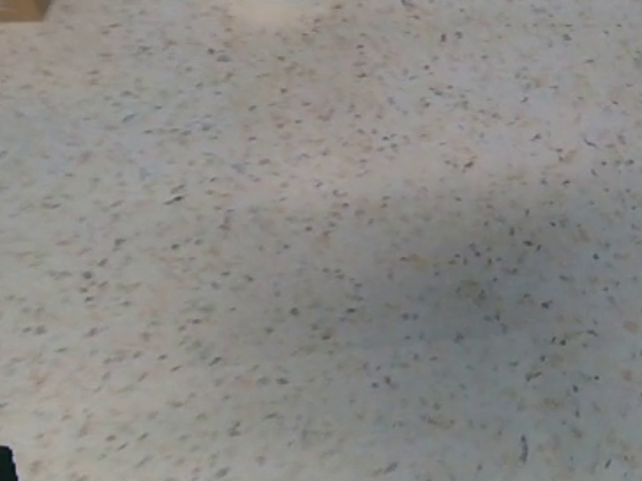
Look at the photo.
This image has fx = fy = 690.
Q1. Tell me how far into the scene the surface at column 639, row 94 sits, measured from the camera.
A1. Depth: 27.3 centimetres.

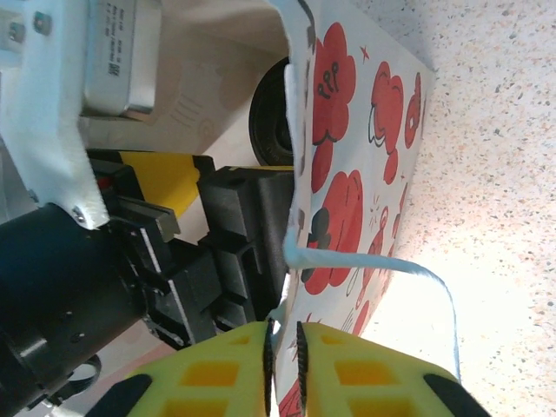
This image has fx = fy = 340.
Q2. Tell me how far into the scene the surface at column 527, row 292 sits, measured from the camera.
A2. Depth: 27.5 centimetres.

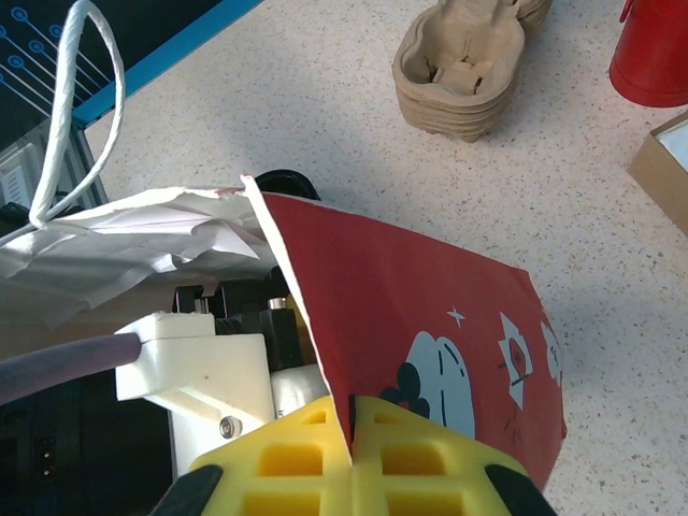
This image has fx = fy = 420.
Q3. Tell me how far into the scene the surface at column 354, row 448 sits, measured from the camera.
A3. Depth: 6.7 centimetres.

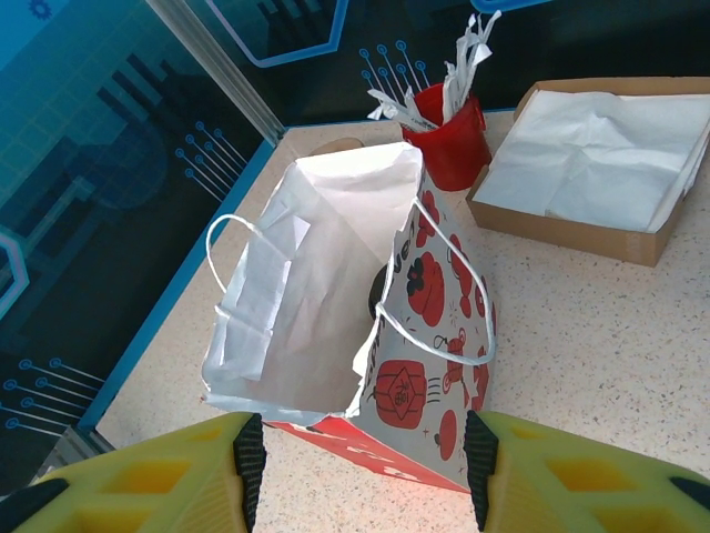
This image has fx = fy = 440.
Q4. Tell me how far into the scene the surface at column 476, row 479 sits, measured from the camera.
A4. Depth: 8.7 centimetres.

